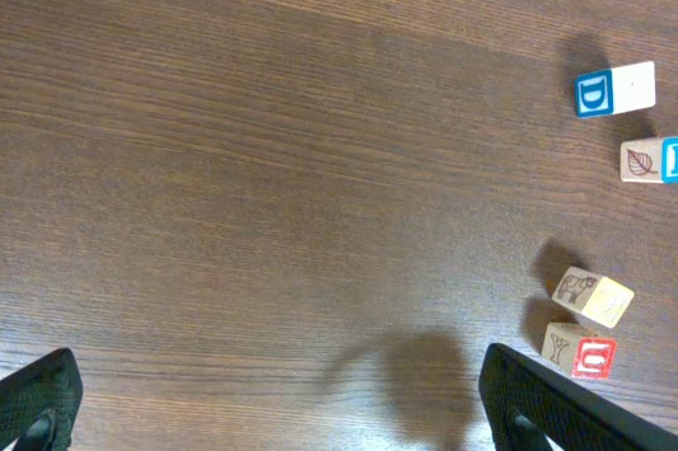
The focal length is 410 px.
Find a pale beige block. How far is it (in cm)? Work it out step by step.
Position in the image: (640, 169)
Edge pixels: (641, 182), (643, 140)
Span in the image = √((643 - 641)² + (182 - 140)²) = 42 px
True span ≈ 3.0 cm
Depth = focal length × true span / span in the image = 410 × 3.0 / 42 = 29.3 cm
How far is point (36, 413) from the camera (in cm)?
7.9
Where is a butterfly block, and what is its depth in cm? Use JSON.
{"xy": [578, 350], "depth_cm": 29.6}
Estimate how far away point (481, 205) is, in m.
0.30
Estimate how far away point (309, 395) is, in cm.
31.0
